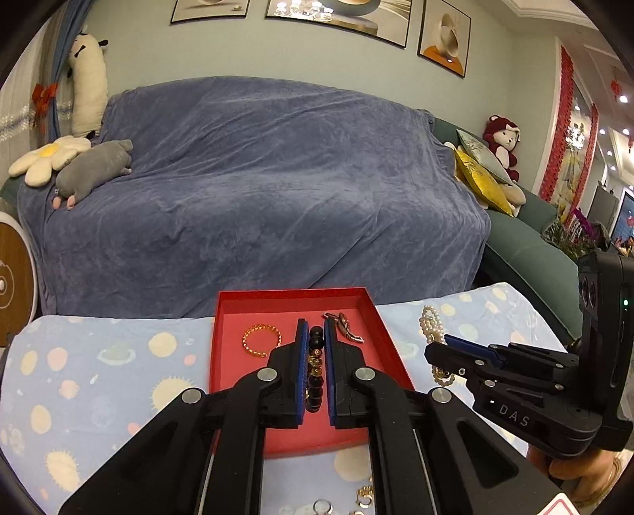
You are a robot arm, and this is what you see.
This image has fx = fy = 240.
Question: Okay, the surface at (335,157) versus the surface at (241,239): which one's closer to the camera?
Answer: surface at (241,239)

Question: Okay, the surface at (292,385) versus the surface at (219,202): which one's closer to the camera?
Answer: surface at (292,385)

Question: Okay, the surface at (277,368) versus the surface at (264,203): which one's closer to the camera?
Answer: surface at (277,368)

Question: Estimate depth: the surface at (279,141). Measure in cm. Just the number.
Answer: 101.5

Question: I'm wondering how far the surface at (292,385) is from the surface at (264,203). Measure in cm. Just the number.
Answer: 75.9

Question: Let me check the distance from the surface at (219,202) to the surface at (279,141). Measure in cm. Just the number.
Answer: 48.0

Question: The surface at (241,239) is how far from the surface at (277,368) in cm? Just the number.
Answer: 72.5

